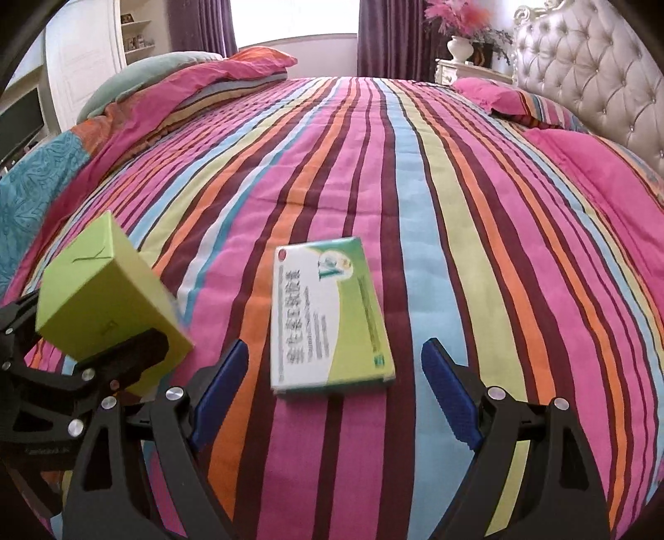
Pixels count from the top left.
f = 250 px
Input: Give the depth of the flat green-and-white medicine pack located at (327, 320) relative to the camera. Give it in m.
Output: 0.114 m
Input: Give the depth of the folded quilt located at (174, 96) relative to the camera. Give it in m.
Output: 0.435 m
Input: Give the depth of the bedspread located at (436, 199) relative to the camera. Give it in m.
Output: 0.215 m
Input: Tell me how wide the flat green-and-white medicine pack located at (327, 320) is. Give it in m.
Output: 0.052 m
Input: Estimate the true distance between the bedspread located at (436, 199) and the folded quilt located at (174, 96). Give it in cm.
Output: 67.9 cm
